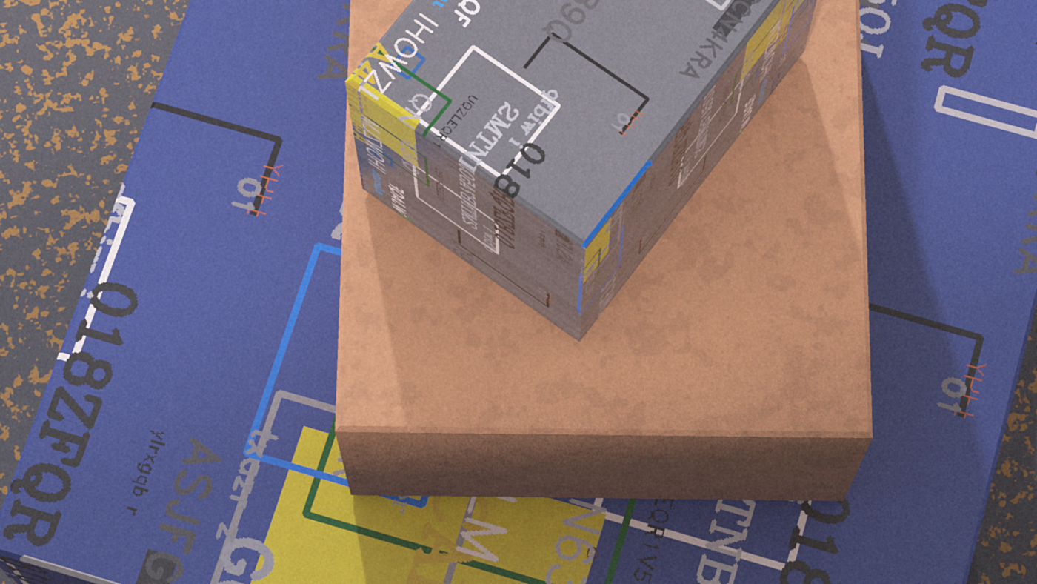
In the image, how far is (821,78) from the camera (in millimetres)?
455

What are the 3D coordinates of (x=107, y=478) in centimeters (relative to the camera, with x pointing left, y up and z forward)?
(7.3, -3.3, 47.9)

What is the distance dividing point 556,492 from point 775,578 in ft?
0.136

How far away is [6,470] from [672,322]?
8.95 inches

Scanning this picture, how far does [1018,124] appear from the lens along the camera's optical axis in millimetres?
500

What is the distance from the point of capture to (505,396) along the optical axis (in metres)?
0.438

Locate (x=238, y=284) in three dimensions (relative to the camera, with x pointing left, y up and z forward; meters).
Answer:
(0.051, 0.001, 0.490)

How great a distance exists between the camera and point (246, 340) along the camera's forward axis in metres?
0.487

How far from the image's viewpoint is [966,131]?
0.499 metres

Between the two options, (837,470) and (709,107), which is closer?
(709,107)

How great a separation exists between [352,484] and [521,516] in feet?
0.102

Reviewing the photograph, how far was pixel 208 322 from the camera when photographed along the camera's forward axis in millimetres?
488

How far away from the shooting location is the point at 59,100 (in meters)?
0.644

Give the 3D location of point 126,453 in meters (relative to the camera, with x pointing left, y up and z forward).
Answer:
(0.070, -0.029, 0.480)

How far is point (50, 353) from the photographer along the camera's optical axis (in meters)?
0.624

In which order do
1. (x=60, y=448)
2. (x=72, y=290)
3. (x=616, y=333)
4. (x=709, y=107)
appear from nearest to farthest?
(x=709, y=107) → (x=616, y=333) → (x=60, y=448) → (x=72, y=290)

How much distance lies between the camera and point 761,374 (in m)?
0.439

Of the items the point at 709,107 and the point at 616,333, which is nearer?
the point at 709,107

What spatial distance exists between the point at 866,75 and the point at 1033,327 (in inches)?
5.62

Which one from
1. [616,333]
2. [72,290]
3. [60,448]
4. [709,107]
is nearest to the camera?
[709,107]

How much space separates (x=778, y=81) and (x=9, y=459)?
0.241 metres

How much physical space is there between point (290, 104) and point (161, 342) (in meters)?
0.052
